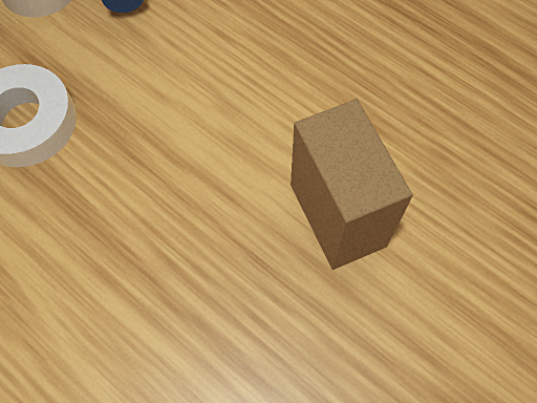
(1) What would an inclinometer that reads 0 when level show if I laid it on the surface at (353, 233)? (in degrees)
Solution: 90
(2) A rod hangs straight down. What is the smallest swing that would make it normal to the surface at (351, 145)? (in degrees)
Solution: 0
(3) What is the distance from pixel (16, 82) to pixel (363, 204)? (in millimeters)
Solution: 258
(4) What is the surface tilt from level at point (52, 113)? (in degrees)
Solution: 0
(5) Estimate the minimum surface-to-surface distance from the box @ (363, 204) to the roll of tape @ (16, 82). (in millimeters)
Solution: 156
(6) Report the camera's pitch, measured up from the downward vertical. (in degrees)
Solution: 24
